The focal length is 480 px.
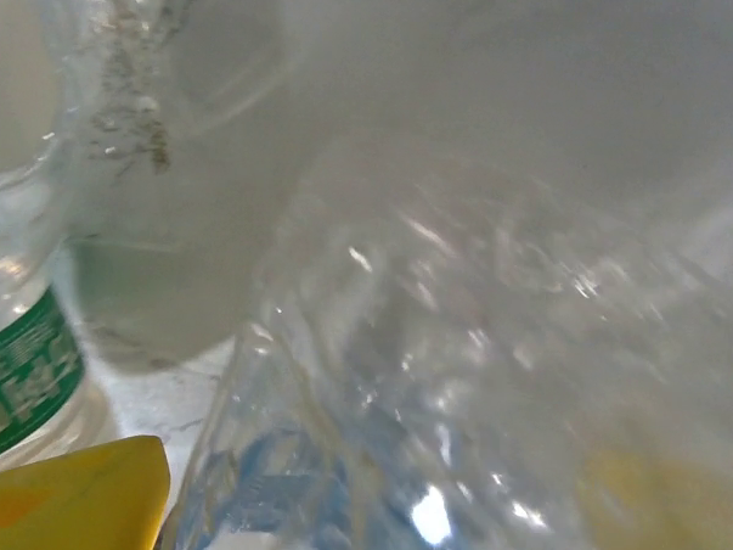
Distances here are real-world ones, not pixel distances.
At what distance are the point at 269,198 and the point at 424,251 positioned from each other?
0.030 metres

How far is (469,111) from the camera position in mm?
77

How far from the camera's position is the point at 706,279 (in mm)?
85

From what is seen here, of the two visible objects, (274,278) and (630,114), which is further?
(274,278)

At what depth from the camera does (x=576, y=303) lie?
9.0 cm

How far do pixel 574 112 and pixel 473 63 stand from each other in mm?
18

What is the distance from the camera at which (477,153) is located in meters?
0.080

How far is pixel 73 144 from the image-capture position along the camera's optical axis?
3.49 inches

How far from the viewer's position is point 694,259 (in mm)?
84

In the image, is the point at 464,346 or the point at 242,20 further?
the point at 464,346

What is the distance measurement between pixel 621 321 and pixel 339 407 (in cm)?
6.0

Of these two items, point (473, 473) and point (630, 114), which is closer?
point (630, 114)

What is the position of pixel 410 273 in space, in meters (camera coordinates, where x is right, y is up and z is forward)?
(0.008, 0.000, 0.092)

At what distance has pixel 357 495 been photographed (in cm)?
10.5

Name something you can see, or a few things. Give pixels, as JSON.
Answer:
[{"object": "clear bottle", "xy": [468, 348]}, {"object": "green-labelled bottle", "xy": [24, 372]}]

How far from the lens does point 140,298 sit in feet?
0.338

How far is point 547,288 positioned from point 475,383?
0.084 feet

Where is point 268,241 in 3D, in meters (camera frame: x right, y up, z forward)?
(-0.019, 0.006, 0.093)
